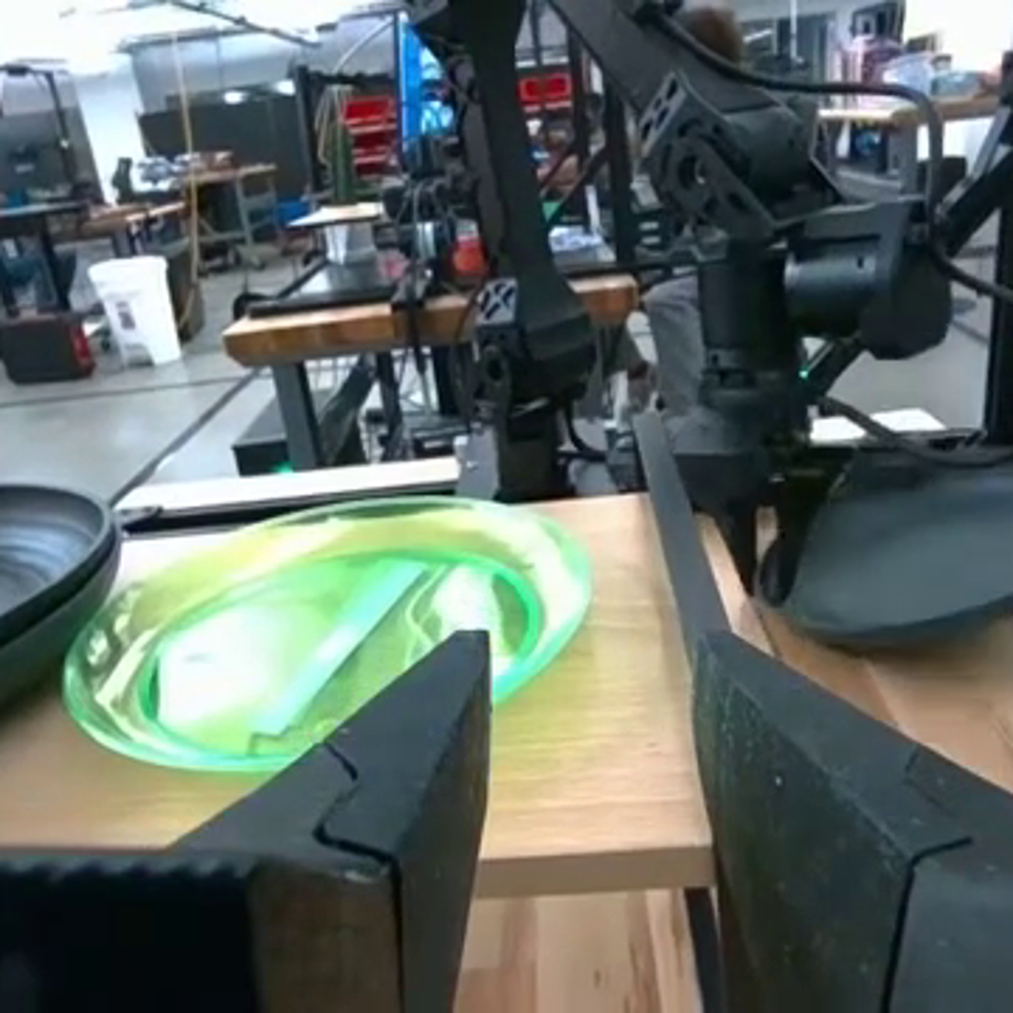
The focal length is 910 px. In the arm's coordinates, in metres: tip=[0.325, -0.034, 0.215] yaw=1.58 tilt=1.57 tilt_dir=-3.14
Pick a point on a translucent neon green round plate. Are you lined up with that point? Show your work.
Translucent neon green round plate: at (249, 645)
Going straight down, the gripper lands: below the image
Error right in the image ≈ -0.108 m
Error up in the image ≈ 0.168 m
Image right, in the arm's axes = (cos(yaw), sin(yaw)) = (cos(1.58), sin(1.58)) = (-0.009, 1.000)
Image up, in the arm's axes = (-sin(yaw), cos(yaw)) = (-1.000, -0.009)
Move = error right * image right + error up * image up = -0.108 * (-0.009, 1.000) + 0.168 * (-1.000, -0.009) = (-0.167, -0.110) m
Target = tip + move = (0.325, -0.034) + (-0.167, -0.110) = (0.158, -0.144) m
Length of the move = sqrt((-0.167)^2 + (-0.110)^2) = 0.200 m
Lined up (within 0.02 m)? 0.200 >= 0.02, so no
